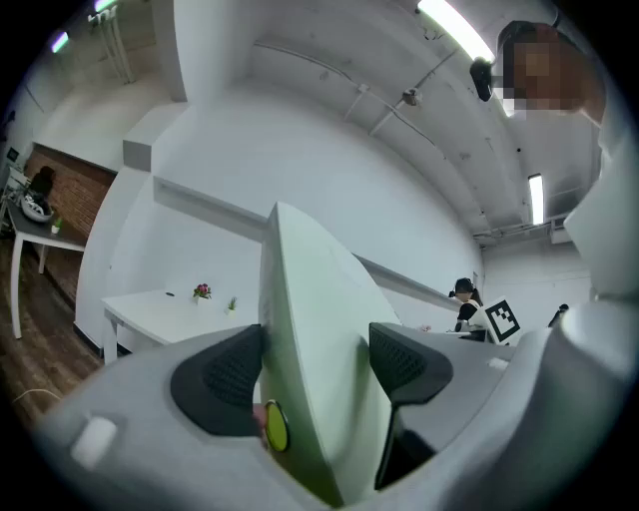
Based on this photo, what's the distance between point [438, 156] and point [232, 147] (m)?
2.55 m

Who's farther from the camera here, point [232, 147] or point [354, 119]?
point [354, 119]

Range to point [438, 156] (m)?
1.59 m

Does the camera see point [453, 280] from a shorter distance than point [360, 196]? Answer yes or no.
no

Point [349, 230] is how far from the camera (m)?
1.30 m

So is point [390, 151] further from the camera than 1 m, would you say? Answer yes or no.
yes

